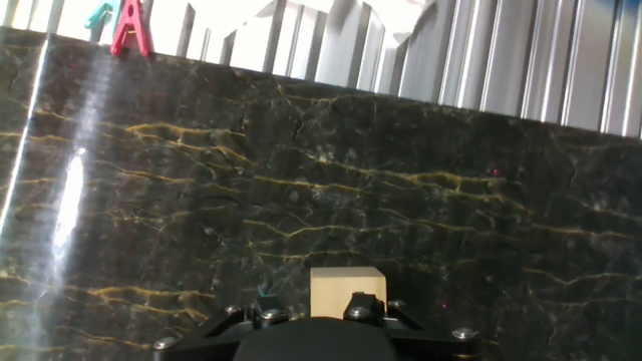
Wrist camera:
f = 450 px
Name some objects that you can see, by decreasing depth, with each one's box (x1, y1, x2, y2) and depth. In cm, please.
- red clothespin: [110, 0, 150, 57], 40.6 cm
- light wooden block: [310, 267, 387, 319], 34.4 cm

